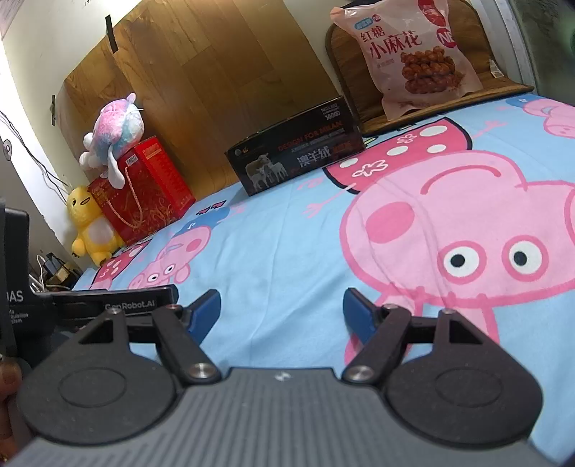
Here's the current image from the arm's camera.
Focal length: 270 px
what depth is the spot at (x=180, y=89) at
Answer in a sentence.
The spot at (x=180, y=89) is at a depth of 20.0 inches.
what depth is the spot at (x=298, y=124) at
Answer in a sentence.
The spot at (x=298, y=124) is at a depth of 14.1 inches.
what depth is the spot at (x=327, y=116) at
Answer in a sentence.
The spot at (x=327, y=116) is at a depth of 13.6 inches.
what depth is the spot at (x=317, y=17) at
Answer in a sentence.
The spot at (x=317, y=17) is at a depth of 15.8 inches.
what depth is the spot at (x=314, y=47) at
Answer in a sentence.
The spot at (x=314, y=47) is at a depth of 17.2 inches.
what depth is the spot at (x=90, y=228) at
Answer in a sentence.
The spot at (x=90, y=228) is at a depth of 22.2 inches.
